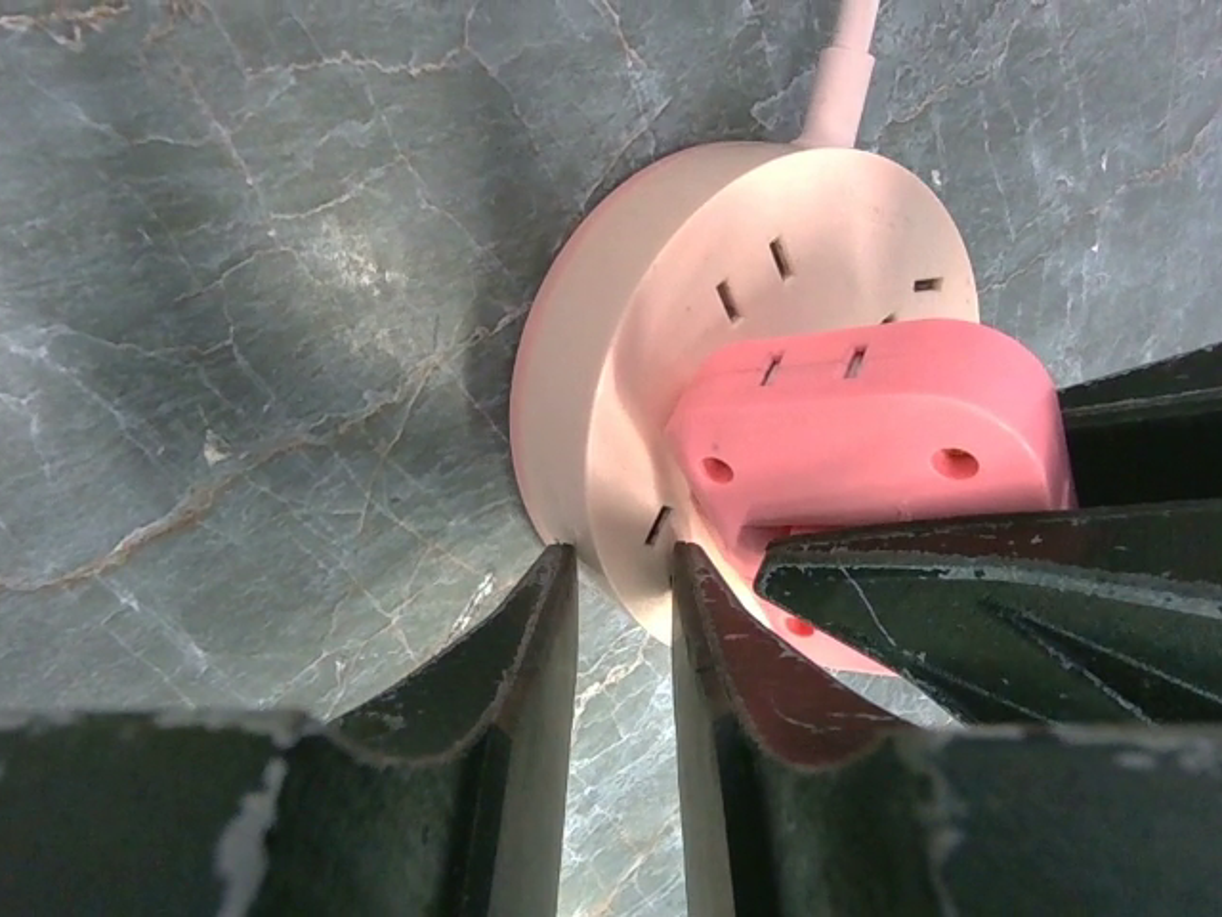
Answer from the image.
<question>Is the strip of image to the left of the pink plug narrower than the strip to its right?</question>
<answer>no</answer>
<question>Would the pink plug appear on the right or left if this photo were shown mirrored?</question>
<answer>left</answer>
